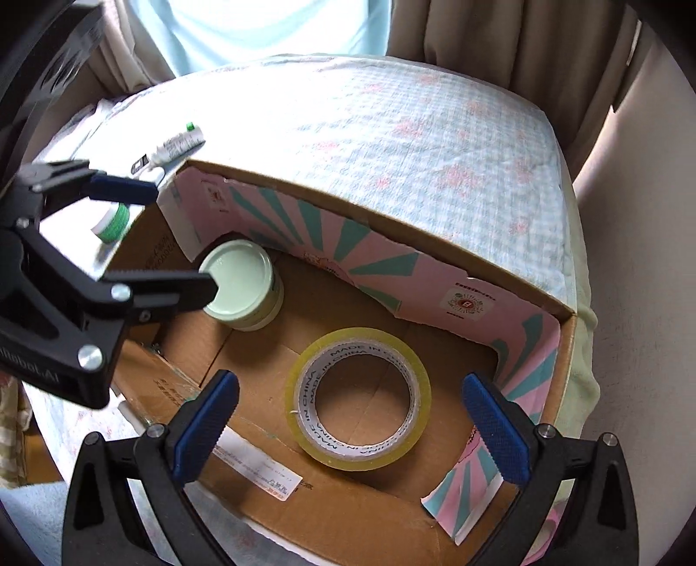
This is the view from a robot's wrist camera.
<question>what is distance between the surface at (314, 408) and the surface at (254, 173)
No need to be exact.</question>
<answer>18 cm.</answer>
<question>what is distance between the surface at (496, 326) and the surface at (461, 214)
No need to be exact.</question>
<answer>14 cm.</answer>
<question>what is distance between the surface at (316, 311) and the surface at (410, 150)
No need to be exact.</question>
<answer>23 cm.</answer>
